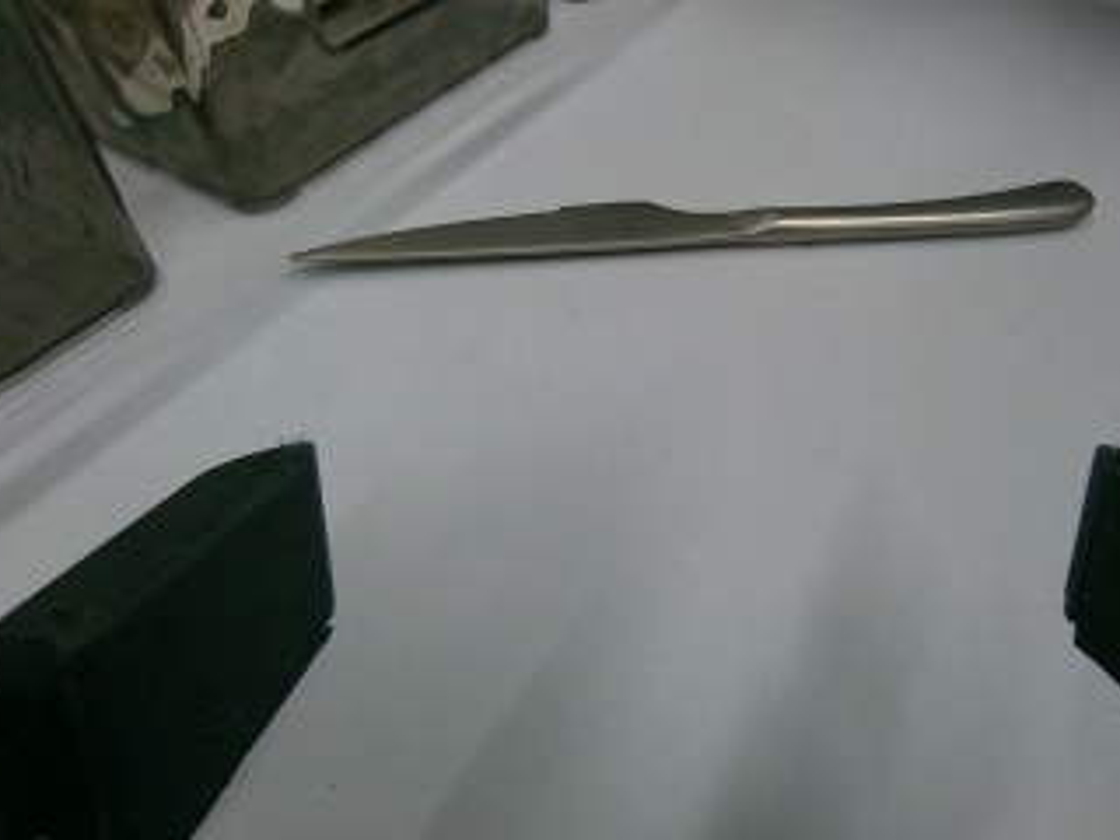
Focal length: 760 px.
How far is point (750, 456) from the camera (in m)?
0.172
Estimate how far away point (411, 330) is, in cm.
18.8
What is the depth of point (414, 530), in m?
0.154
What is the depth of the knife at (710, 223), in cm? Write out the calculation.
Physical size ≈ 22.2 cm
Edge pixels: (340, 242), (1092, 204)
Size in the image = √((1092 - 340)² + (242 - 204)²) = 753 px
Distance = focal length · physical size / size in the image = 760 · 22.2 / 753 = 22.4 cm
